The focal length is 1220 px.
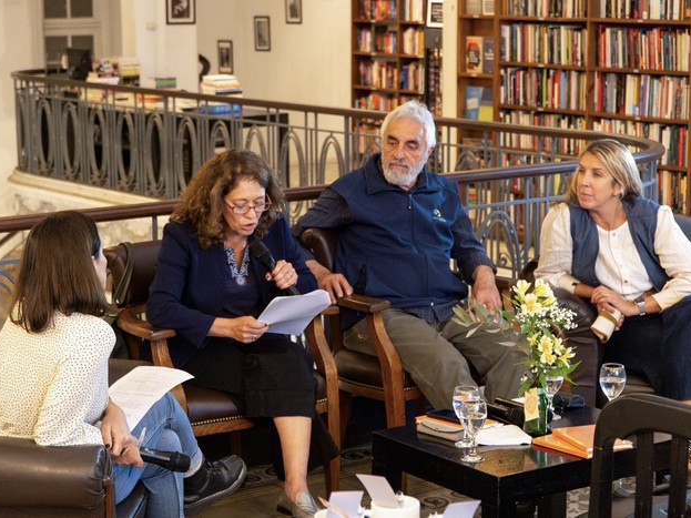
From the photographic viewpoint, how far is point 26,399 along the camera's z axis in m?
2.69

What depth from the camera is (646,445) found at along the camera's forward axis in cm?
200

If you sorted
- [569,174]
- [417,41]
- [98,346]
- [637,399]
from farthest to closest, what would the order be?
[417,41], [569,174], [98,346], [637,399]

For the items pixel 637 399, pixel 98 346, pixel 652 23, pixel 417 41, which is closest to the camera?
pixel 637 399

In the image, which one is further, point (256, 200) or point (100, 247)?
point (256, 200)

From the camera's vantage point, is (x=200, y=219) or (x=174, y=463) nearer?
(x=174, y=463)

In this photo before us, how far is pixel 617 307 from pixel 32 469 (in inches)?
84.2

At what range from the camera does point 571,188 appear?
13.7 feet

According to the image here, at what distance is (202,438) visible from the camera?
4207 mm

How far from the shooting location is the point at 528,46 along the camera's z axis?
9029mm

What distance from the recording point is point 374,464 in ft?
10.4

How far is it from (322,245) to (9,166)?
8547 mm

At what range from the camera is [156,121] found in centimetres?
942

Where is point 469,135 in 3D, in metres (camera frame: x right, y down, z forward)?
(0.95, -0.94, 9.35)

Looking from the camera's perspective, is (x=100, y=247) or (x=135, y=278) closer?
(x=100, y=247)

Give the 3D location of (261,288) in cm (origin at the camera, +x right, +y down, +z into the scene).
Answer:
(-25, 9, 369)

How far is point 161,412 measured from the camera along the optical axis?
304 centimetres

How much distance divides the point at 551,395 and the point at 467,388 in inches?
12.1

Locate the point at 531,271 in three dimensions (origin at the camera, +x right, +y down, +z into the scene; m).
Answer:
(0.66, 0.04, 4.35)

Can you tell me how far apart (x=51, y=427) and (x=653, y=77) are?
258 inches

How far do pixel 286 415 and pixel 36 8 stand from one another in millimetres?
9448

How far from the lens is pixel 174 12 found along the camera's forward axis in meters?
10.8

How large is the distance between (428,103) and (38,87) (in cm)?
395
